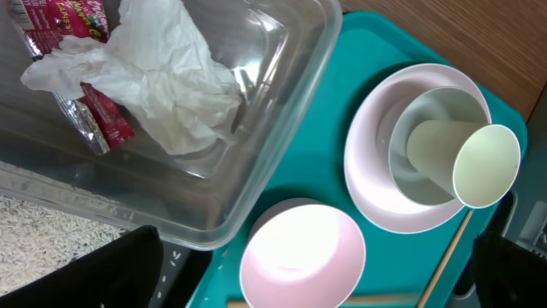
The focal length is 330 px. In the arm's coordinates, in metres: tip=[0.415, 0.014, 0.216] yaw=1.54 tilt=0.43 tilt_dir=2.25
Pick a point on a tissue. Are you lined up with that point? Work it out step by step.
Tissue: pixel (154, 69)
Going straight down, the gripper lands at: (238, 123)
Gap right in the image ≈ -0.064 m
Gap up in the image ≈ 0.049 m
Image right, in the arm's axes = (cos(yaw), sin(yaw)) = (cos(1.54), sin(1.54)) = (0.031, 1.000)
Image up, in the arm's axes = (-sin(yaw), cos(yaw)) = (-1.000, 0.031)
Move = gap right × image right + gap up × image up = -0.064 × (0.031, 1.000) + 0.049 × (-1.000, 0.031) = (-0.051, -0.062) m
New position = tip + move = (0.415, 0.014) + (-0.051, -0.062) = (0.364, -0.048) m
Distance to move = √((-0.051)² + (-0.062)²) = 0.080 m
Lined up (within 0.02 m)? 0.080 ≥ 0.02, so no
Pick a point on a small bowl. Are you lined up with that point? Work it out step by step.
Small bowl: pixel (304, 252)
Going straight down, the gripper lands at: (238, 123)
Gap right in the image ≈ 0.061 m
Gap up in the image ≈ -0.136 m
Image right, in the arm's axes = (cos(yaw), sin(yaw)) = (cos(1.54), sin(1.54)) = (0.031, 1.000)
Image up, in the arm's axes = (-sin(yaw), cos(yaw)) = (-1.000, 0.031)
Move = gap right × image right + gap up × image up = 0.061 × (0.031, 1.000) + (-0.136) × (-1.000, 0.031) = (0.138, 0.057) m
New position = tip + move = (0.415, 0.014) + (0.138, 0.057) = (0.553, 0.071) m
Distance to move = √(0.138² + 0.057²) = 0.149 m
Lined up (within 0.02 m)? 0.149 ≥ 0.02, so no
